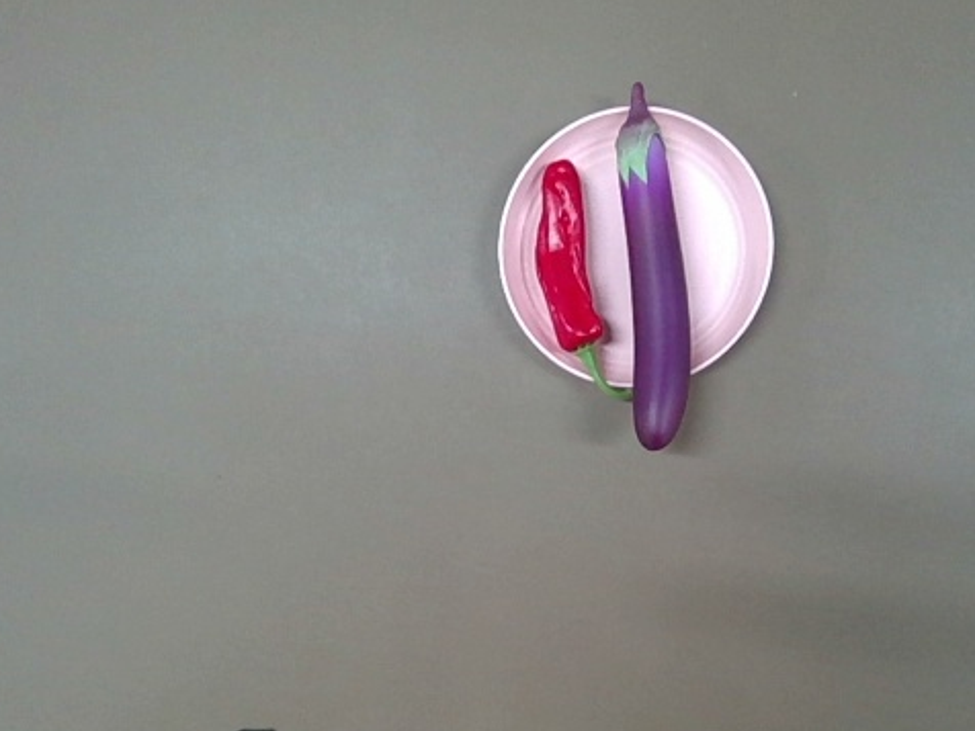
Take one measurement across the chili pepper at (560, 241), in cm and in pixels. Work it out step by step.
True span ≈ 13.8 cm
Endpoints: (547, 166), (582, 358)
Span in the image = √((582 − 547)² + (358 − 166)²) = 195 px
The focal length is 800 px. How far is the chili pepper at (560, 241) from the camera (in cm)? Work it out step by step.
Distance = focal length × true span ÷ span in the image = 800 × 13.8 ÷ 195 = 56.6 cm
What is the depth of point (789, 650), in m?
0.638
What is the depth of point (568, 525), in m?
0.636
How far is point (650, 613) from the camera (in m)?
0.642
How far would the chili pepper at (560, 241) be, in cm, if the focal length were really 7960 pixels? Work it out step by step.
Distance = focal length × true span ÷ span in the image = 7960 × 13.8 ÷ 195 = 563.3 cm
